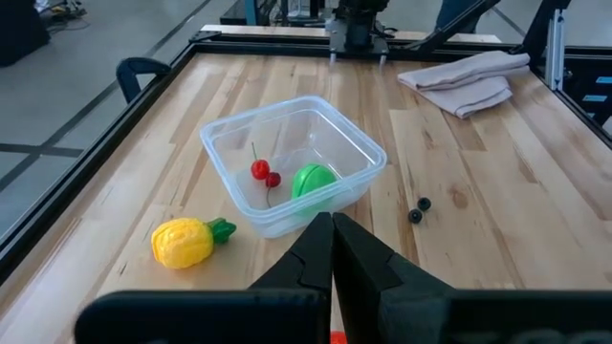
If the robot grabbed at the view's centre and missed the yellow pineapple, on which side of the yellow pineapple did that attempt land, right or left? right
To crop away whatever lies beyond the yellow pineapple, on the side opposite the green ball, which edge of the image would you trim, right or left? left
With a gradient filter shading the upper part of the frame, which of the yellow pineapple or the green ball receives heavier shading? the green ball
